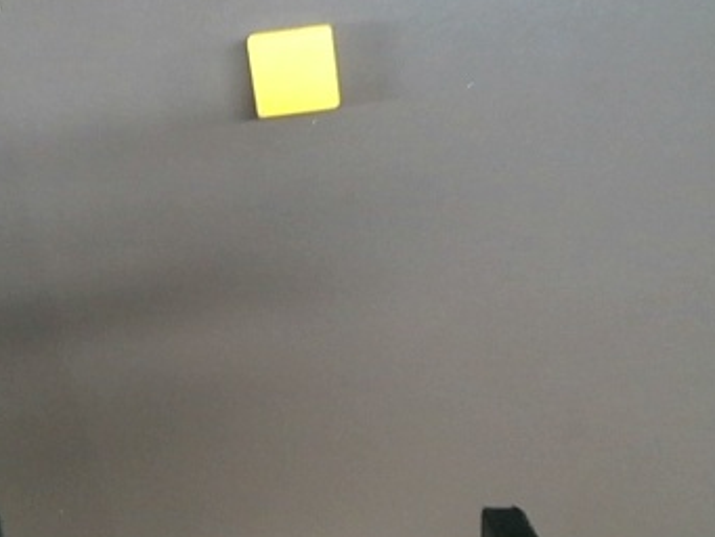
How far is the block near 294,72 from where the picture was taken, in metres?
0.479 metres
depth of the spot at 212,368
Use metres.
0.582 metres
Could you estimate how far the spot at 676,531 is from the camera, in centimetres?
63.3 centimetres
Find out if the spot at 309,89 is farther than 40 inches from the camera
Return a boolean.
False
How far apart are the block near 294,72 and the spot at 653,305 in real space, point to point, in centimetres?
29.7 centimetres
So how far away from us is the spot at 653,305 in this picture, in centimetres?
57.8 centimetres
